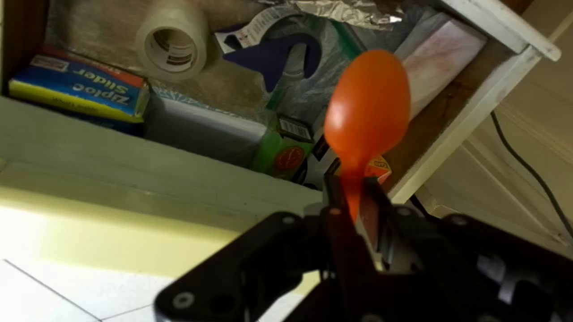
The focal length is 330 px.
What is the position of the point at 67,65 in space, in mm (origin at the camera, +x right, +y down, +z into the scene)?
(-198, -87, 294)

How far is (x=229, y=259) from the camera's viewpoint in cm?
9.9

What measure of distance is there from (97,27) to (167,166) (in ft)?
0.523

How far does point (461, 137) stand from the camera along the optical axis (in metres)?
0.362

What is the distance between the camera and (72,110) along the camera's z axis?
28.5cm

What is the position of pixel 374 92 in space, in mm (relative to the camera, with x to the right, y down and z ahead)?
(39, -32, 148)

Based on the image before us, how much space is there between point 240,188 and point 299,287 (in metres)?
0.097

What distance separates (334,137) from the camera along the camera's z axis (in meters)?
0.159

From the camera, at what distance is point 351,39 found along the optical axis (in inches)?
14.12

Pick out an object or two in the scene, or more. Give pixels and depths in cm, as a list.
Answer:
- open drawer [463, 125]: 35.3 cm

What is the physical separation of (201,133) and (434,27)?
0.912 feet

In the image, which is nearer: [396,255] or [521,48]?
[396,255]

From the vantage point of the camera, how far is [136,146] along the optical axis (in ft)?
0.884

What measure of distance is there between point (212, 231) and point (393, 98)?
143 mm

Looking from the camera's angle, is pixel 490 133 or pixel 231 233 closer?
pixel 231 233

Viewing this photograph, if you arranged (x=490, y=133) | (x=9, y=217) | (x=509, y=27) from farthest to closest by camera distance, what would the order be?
(x=490, y=133) → (x=509, y=27) → (x=9, y=217)

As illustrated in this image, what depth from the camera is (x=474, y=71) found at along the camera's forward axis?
35.3 cm

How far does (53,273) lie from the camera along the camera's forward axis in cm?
22.1
